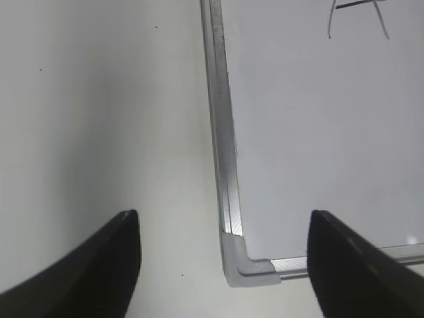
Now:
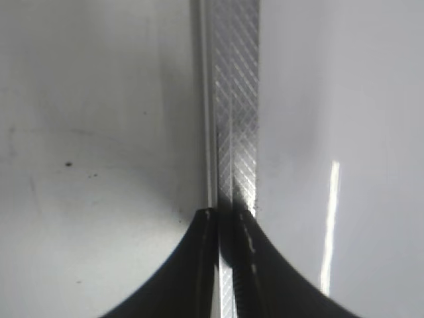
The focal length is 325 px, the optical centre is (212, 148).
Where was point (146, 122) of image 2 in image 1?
[178, 19]
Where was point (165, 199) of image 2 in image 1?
[187, 55]
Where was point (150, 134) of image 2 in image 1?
[180, 24]
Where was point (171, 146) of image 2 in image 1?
[189, 30]
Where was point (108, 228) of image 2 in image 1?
[162, 67]
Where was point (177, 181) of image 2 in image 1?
[192, 46]
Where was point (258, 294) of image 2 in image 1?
on the gripper
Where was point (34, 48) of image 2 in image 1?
out of view
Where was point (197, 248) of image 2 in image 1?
on the gripper
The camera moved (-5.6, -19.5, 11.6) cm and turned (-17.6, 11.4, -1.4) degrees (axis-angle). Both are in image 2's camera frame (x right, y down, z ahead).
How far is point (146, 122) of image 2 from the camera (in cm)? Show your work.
In image 1: (178, 19)
Lens distortion: small
Corrected for the turn = (178, 19) rotated by (17.6, -11.4, 1.4) degrees = (101, -130)
Disparity in y = -130 - 122 = -252 px
Pixels from centre = -130 - 148 = -278 px
Depth = (focal length * move down - pixels from centre * move ahead) / disparity = (325 * (-19.5) - (-278) * 11.6) / (-252) = (-6337.5 - (-3224.8)) / (-252) = -3112.7 / (-252) = 12.4 cm
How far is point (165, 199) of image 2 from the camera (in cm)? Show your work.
In image 1: (187, 55)
Lens distortion: small
Corrected for the turn = (187, 55) rotated by (17.6, -11.4, 1.4) degrees = (114, -76)
Disparity in y = -76 - 199 = -275 px
Pixels from centre = -76 - 148 = -224 px
Depth = (focal length * move down - pixels from centre * move ahead) / disparity = (325 * (-19.5) - (-224) * 11.6) / (-275) = (-6337.5 - (-2598.4)) / (-275) = -3739.1 / (-275) = 13.6 cm
